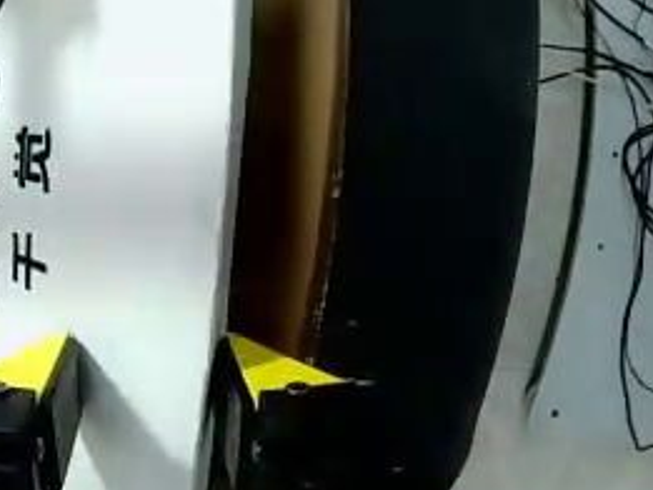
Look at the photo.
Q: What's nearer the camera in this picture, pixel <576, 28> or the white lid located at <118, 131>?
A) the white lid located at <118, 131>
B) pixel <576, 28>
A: A) the white lid located at <118, 131>
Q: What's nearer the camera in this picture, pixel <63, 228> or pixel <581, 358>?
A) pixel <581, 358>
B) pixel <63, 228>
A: B) pixel <63, 228>
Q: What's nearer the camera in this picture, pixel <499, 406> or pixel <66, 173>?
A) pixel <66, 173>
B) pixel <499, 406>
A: A) pixel <66, 173>
